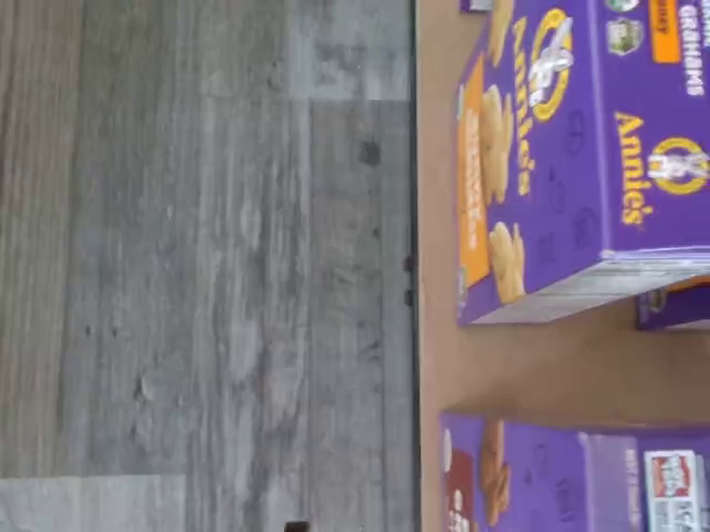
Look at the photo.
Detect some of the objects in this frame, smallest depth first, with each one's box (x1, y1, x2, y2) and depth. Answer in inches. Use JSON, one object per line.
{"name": "purple cracker box", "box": [455, 0, 710, 325], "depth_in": 7.5}
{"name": "purple cracker box", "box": [440, 413, 710, 532], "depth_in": 9.5}
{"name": "purple cracker box", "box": [637, 276, 710, 330], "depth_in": 12.8}

